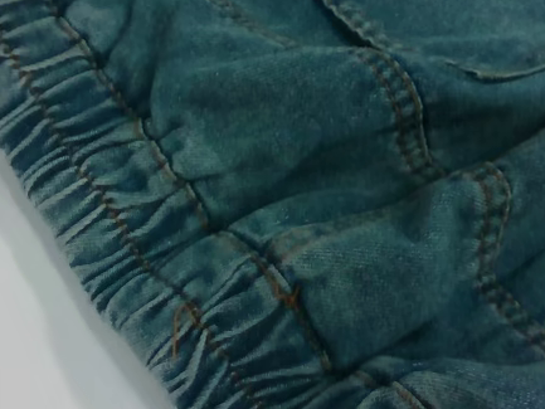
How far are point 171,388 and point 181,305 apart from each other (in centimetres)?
2.4

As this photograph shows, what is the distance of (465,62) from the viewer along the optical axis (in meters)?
0.28

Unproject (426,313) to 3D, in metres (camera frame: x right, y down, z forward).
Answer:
(0.047, 0.034, 0.241)

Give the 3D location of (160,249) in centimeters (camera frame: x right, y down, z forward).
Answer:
(-3.5, 1.4, 24.1)

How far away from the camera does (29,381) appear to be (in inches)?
9.05

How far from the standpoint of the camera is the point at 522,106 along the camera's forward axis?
274mm

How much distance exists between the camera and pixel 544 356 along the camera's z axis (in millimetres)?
246

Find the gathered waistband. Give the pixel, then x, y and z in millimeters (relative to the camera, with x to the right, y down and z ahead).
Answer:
(145,263), at (-40, 19, 241)

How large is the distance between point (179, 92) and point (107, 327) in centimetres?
8.2

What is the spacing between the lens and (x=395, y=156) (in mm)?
261

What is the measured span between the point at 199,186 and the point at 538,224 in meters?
0.11

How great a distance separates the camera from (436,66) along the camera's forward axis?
274 millimetres

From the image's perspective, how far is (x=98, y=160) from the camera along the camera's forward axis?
0.817ft

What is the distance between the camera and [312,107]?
0.26m

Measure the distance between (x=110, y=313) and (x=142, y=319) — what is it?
11 mm
